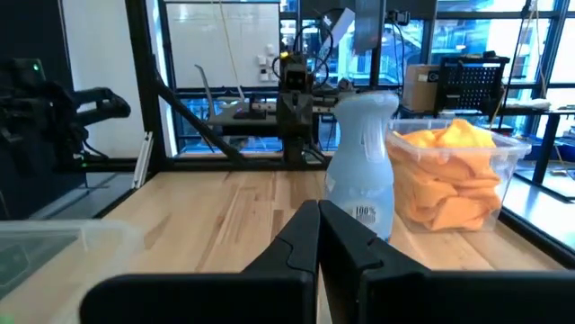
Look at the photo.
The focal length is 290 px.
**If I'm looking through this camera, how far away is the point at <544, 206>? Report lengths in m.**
2.49 meters

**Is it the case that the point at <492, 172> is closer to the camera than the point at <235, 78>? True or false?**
true

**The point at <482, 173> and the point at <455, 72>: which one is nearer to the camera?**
the point at <482, 173>

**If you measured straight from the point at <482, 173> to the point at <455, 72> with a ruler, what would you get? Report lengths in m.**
2.06 meters

